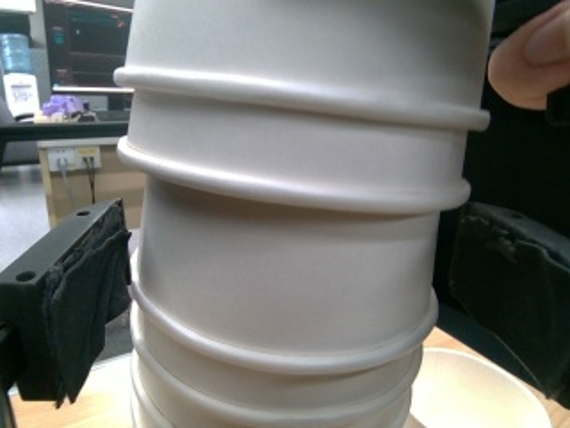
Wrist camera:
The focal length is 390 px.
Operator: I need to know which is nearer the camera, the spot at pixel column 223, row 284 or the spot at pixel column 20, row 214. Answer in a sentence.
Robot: Between the spot at pixel column 223, row 284 and the spot at pixel column 20, row 214, the lens is nearest to the spot at pixel column 223, row 284.
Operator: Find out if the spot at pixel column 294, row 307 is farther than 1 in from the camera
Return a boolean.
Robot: True
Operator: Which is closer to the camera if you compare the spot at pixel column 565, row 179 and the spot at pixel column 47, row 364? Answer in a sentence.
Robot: Of the spot at pixel column 565, row 179 and the spot at pixel column 47, row 364, nearest the camera position is the spot at pixel column 47, row 364.
